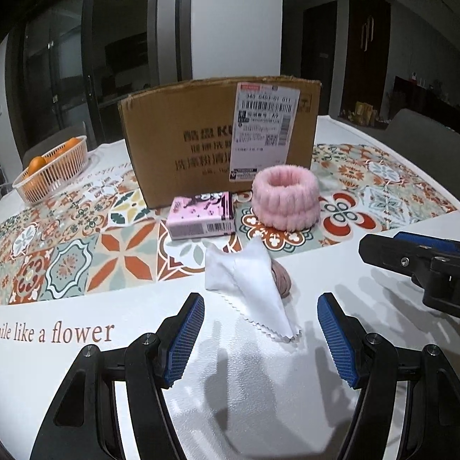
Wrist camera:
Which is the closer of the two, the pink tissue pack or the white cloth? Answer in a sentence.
When the pink tissue pack and the white cloth are compared by distance to the camera, the closer is the white cloth.
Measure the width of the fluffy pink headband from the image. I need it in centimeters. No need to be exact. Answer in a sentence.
The fluffy pink headband has a width of 7 centimeters.
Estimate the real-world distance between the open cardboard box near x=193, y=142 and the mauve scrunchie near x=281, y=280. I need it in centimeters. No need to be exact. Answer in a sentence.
The distance of the open cardboard box from the mauve scrunchie is about 18 centimeters.
